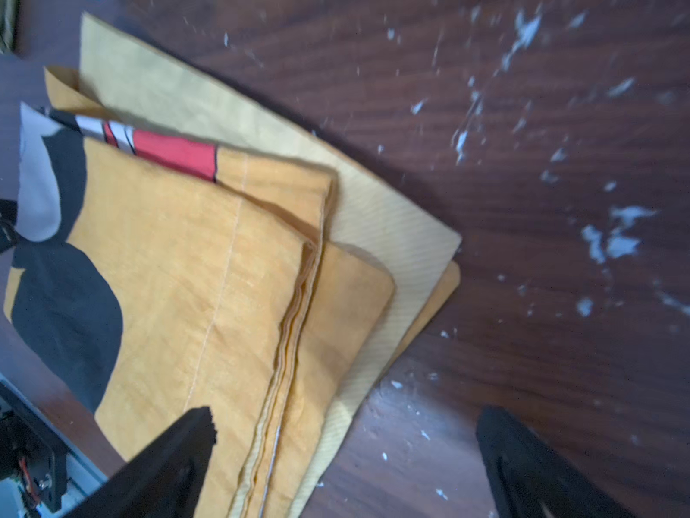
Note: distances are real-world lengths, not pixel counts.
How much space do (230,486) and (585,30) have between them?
0.788 feet

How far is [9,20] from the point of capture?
0.256 meters

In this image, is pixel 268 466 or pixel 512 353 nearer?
pixel 512 353

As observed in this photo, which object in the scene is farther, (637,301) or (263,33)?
(263,33)

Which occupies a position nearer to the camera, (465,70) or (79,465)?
(465,70)

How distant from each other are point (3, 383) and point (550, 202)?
1.835 feet

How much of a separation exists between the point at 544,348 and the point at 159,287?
0.623 ft

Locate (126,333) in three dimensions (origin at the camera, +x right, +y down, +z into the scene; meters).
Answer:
(-0.147, 0.046, 0.184)

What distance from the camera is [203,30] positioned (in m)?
0.158

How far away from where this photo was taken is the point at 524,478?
0.075 metres

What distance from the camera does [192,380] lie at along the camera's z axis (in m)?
0.159

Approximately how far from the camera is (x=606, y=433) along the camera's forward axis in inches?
3.88

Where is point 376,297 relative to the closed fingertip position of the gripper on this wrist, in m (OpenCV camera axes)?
(0.019, -0.036, 0.030)

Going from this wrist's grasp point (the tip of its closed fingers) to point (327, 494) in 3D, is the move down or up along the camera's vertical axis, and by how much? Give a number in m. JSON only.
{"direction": "down", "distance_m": 0.057}

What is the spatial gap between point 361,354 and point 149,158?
0.514 ft

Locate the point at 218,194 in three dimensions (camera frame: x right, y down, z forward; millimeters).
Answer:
(-64, -30, 143)

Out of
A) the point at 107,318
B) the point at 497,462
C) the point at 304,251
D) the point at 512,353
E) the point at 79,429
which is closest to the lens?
the point at 497,462

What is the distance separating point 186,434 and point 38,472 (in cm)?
36.8

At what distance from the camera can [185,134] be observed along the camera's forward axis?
16.1 centimetres

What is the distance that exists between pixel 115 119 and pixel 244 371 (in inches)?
6.99

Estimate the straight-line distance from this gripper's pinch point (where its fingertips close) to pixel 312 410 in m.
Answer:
0.049

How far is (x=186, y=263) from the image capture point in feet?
0.512

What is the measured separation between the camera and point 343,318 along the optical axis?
0.432ft

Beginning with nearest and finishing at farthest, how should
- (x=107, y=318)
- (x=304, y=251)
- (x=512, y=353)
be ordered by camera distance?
(x=512, y=353) < (x=304, y=251) < (x=107, y=318)

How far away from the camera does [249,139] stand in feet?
0.474

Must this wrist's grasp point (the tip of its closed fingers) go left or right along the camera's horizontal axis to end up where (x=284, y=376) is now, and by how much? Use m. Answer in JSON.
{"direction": "left", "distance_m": 0.024}

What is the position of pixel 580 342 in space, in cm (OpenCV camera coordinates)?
(7.7, 2.6, 10.0)
